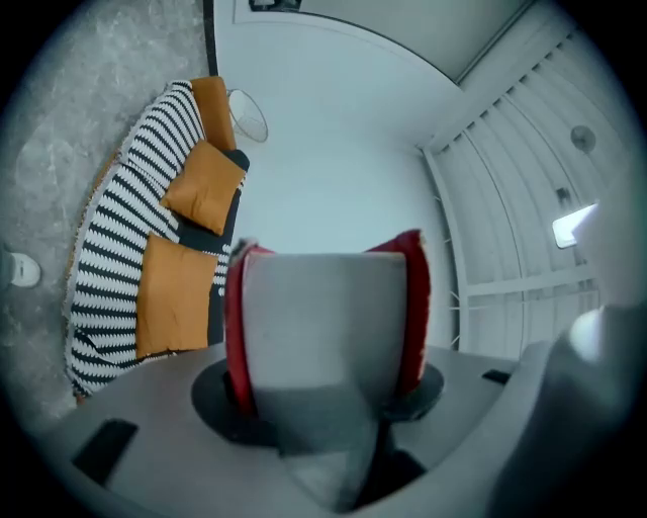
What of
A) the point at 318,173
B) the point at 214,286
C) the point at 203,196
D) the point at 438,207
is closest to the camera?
the point at 203,196

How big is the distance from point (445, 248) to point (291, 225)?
161.0 cm

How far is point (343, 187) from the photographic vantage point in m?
1.202

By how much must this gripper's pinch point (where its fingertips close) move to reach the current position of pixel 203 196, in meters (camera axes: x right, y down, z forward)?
(-0.613, -0.373, 0.521)

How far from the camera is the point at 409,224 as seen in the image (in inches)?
51.88

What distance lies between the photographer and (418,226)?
4.413 ft

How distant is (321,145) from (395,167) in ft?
2.785

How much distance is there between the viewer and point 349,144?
136.0cm

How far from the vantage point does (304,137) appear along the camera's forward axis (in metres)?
1.236

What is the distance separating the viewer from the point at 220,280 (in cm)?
78.5

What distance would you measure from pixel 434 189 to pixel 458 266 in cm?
100.8

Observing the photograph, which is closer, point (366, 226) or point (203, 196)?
point (203, 196)

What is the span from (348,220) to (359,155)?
2.633ft

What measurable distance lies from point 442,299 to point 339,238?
1214 millimetres

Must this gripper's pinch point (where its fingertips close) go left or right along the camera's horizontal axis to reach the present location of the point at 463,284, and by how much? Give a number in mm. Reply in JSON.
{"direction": "right", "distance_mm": 1385}

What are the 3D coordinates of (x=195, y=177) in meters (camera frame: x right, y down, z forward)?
(-0.636, -0.411, 0.580)

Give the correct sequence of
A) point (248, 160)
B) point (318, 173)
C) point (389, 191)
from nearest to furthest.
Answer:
1. point (248, 160)
2. point (318, 173)
3. point (389, 191)

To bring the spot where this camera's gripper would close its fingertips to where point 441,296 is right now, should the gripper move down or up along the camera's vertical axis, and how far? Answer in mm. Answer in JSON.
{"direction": "down", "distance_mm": 319}

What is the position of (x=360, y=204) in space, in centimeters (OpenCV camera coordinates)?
(31.5, -45.3, 120.7)

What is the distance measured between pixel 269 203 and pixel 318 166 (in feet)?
1.844

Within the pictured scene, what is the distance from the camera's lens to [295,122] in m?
1.256

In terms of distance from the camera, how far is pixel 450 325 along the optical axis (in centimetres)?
123.6

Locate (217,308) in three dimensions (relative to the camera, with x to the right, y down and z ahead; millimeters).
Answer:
(-593, 277, 746)

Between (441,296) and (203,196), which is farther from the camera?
(441,296)

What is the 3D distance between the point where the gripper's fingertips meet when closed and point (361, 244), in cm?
107.6

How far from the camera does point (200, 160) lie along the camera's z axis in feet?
1.987

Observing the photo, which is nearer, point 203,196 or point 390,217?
point 203,196
